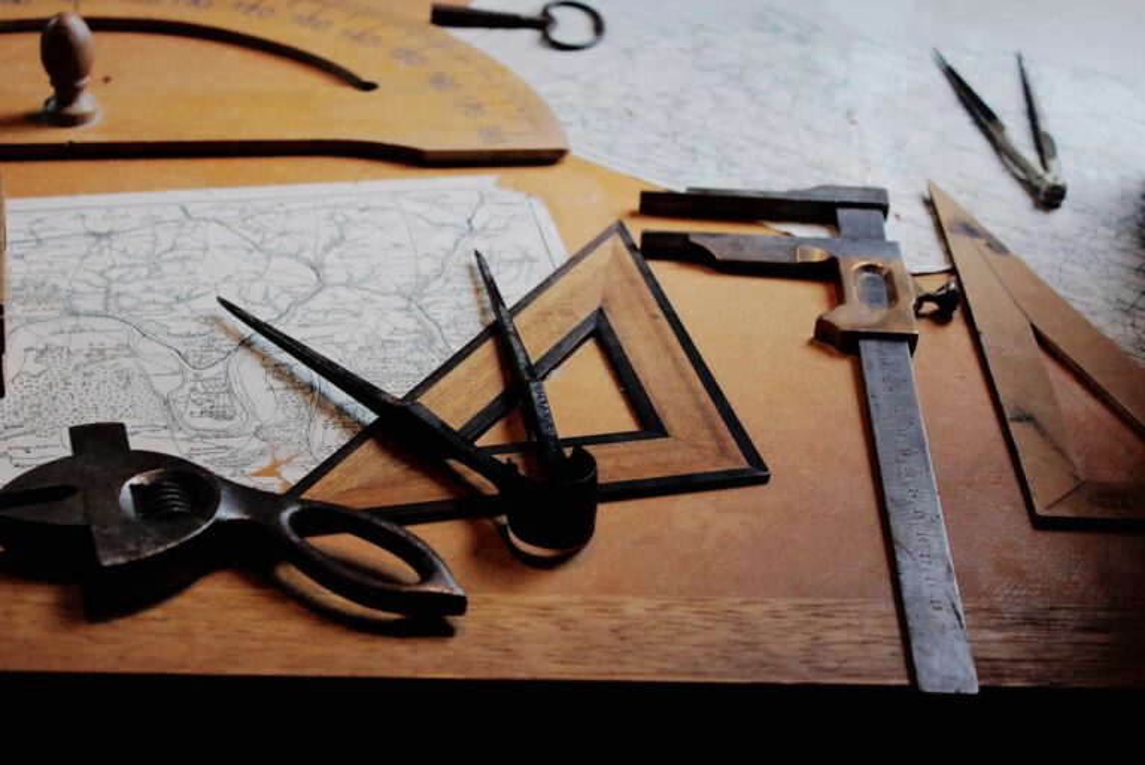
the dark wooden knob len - 6.4 cm
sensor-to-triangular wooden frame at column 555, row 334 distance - 89.9 cm
